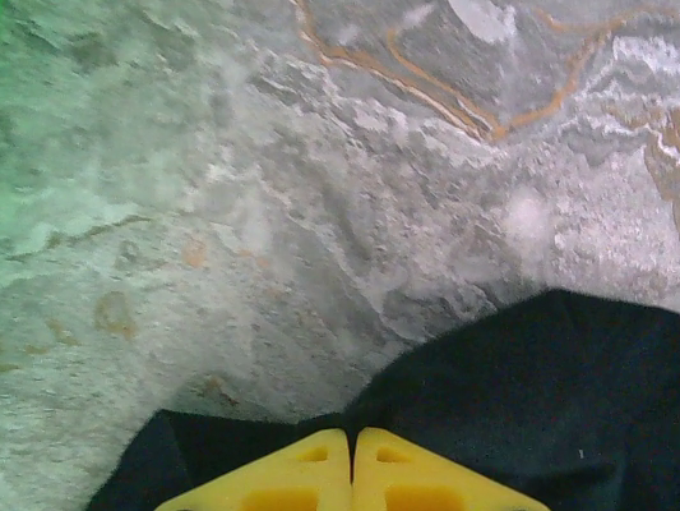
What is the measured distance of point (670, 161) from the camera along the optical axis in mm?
166

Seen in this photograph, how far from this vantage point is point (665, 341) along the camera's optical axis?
17.0 cm

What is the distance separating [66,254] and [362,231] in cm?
9.8

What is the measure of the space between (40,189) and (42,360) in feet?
0.19

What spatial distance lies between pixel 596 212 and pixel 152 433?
16.7cm

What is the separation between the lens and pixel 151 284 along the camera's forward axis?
6.54 inches

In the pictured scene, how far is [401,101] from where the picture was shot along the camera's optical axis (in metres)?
0.16

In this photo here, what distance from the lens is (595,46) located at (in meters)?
0.16

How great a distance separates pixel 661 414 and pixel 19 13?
0.831 feet

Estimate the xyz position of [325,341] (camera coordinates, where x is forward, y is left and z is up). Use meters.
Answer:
(0.168, 0.005, -0.029)

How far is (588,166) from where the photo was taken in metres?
0.17

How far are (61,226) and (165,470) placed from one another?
0.09m

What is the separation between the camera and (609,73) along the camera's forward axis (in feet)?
0.54

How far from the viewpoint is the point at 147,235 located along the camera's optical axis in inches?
6.50

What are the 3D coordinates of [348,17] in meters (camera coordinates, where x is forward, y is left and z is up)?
(0.162, -0.003, 0.076)

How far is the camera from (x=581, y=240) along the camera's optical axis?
168 mm

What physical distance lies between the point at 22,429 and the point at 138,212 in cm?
8.5

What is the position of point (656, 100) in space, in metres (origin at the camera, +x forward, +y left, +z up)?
(0.165, -0.105, 0.051)
